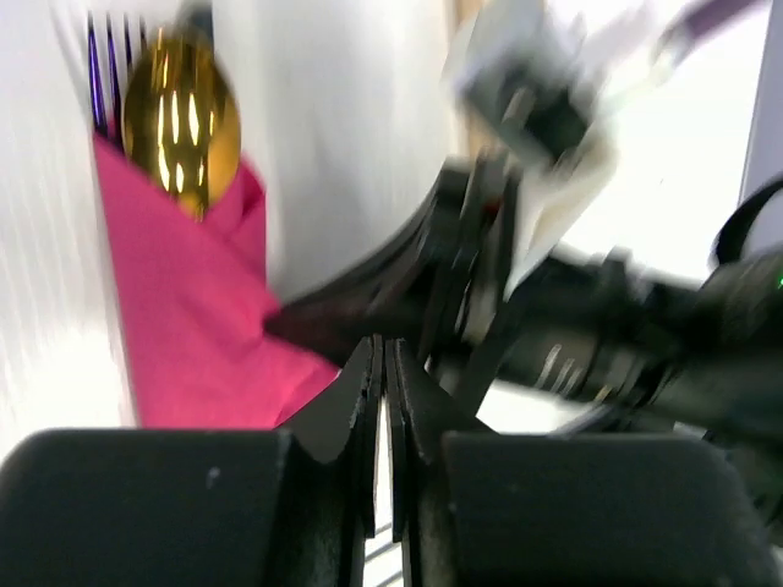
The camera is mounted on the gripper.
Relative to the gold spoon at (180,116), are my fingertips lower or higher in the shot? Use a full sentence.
In the shot, the fingertips appear lower than the gold spoon at (180,116).
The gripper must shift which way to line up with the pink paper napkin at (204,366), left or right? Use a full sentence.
For alignment with the pink paper napkin at (204,366), the direction of travel is left.
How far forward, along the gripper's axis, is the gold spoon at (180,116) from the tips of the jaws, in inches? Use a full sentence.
Projected onto the approach axis, the distance from the fingertips to the gold spoon at (180,116) comes to 3 in.
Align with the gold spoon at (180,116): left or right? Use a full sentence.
To center on the gold spoon at (180,116), the arm must translate left.
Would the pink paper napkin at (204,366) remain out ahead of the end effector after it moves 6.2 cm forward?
No
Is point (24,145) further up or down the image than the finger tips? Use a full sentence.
Point (24,145) is further up in the image.
